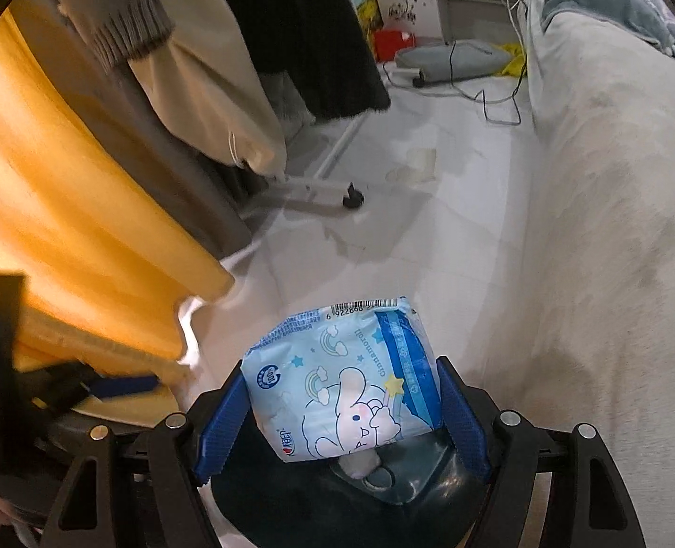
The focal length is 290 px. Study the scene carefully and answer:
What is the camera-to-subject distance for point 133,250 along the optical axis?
452 mm

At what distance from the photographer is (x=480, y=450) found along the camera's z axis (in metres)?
0.06

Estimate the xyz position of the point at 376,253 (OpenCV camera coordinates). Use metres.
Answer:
(0.083, -0.043, 0.606)

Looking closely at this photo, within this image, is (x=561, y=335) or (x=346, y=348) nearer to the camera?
(x=346, y=348)

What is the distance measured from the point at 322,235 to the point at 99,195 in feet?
1.59

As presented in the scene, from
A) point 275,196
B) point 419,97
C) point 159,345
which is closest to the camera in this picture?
point 159,345

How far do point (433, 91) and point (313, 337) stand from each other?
1.08m

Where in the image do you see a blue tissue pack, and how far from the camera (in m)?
[343,381], 0.102 m

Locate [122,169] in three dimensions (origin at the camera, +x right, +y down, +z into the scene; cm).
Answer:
(-37.1, -18.3, 37.3)

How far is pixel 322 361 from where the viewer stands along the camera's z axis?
0.343ft

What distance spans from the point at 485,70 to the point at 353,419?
1261mm

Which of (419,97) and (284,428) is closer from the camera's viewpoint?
(284,428)

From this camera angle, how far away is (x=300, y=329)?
0.11 metres

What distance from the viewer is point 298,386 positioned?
10.4 centimetres

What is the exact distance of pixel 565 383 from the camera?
11.6cm

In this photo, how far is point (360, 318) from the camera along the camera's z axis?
0.10 m

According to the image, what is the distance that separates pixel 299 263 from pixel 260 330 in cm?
17.3

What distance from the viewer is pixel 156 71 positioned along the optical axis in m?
0.26
